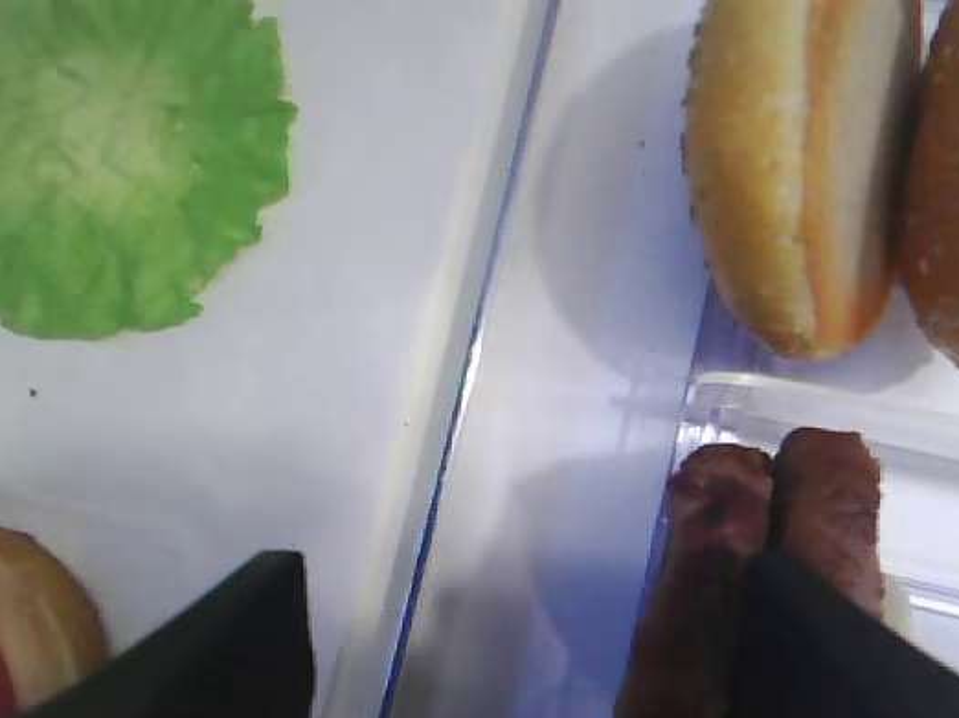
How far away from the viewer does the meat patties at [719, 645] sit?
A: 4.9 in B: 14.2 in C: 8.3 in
A
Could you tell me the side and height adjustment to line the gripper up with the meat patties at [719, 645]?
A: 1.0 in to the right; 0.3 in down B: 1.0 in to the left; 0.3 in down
A
